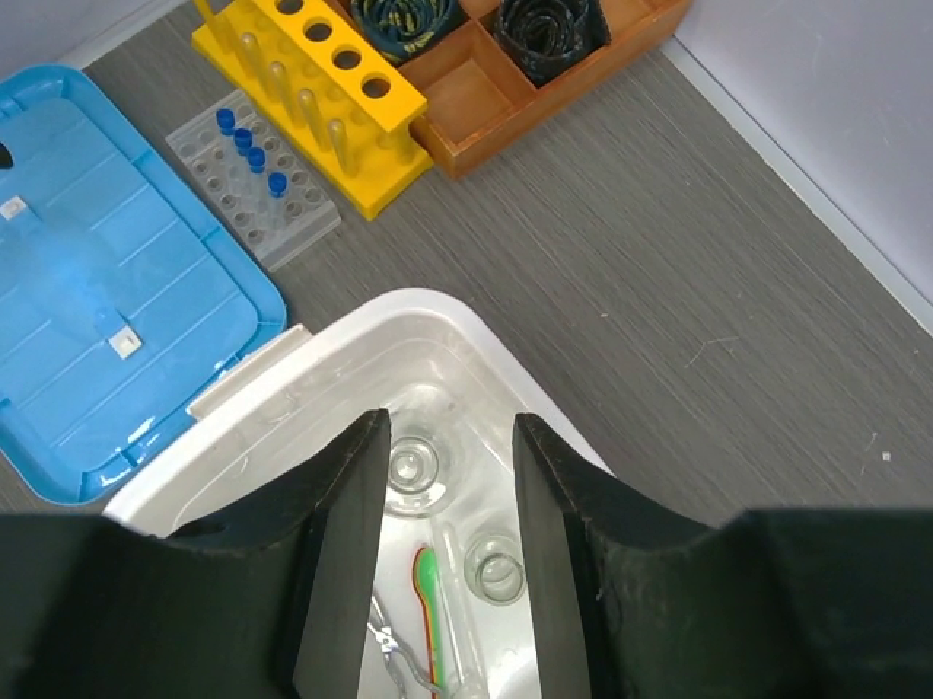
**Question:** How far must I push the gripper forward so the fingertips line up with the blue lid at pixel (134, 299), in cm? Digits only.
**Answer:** 25.3

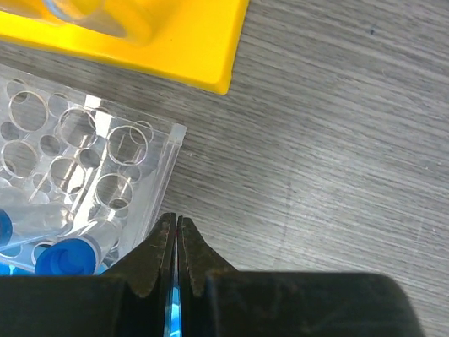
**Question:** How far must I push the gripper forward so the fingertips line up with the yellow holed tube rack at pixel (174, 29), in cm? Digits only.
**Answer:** 3.9

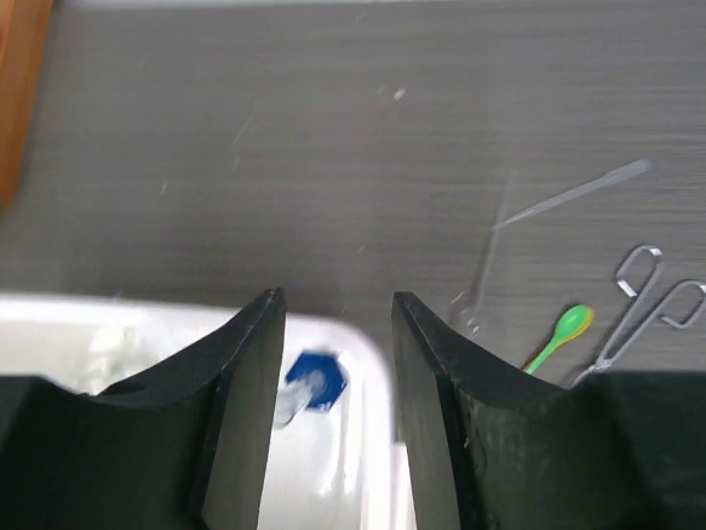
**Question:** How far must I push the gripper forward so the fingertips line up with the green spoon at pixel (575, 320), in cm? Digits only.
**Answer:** 13.7

